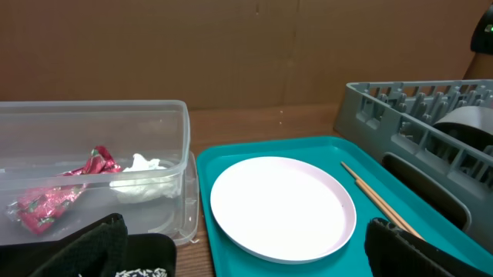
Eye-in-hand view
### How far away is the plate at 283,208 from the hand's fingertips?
Around 249 mm to the plate at 283,208.

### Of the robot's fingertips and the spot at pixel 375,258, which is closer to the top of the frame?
The robot's fingertips are closer to the top edge than the spot at pixel 375,258.

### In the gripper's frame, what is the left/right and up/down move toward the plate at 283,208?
To line the gripper up with the plate at 283,208 in its own frame, it should move 48 mm right and 157 mm down.

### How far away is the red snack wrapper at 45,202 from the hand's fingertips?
Around 236 mm to the red snack wrapper at 45,202.

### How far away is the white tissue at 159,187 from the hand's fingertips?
Around 167 mm to the white tissue at 159,187.

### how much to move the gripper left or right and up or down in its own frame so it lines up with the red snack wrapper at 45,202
The in-plane displacement from the gripper axis to the red snack wrapper at 45,202 amounts to 190 mm left and 84 mm down.

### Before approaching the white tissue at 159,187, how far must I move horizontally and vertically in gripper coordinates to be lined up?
In the gripper's own frame, pointing the fingers straight at the white tissue at 159,187 calls for a shift of 83 mm left and 74 mm down.

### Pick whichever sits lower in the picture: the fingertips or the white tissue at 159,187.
The fingertips are lower in the picture.

